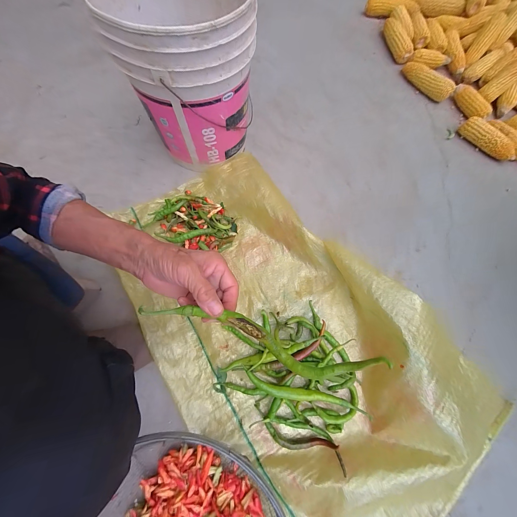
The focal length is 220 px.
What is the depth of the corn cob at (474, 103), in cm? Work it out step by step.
Edge pixels: (456, 87), (486, 118)
True size ≈ 14.8 cm
Size in the image = sqrt((486 - 456)^2 + (118 - 87)^2) = 43 px
Depth = focal length * true size / size in the image = 220 * 14.8 / 43 = 75.7 cm
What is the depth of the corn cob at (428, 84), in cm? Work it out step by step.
Edge pixels: (403, 65), (450, 95)
True size ≈ 19.7 cm
Size in the image = sqrt((450 - 403)^2 + (95 - 65)^2) = 56 px
Depth = focal length * true size / size in the image = 220 * 19.7 / 56 = 77.4 cm
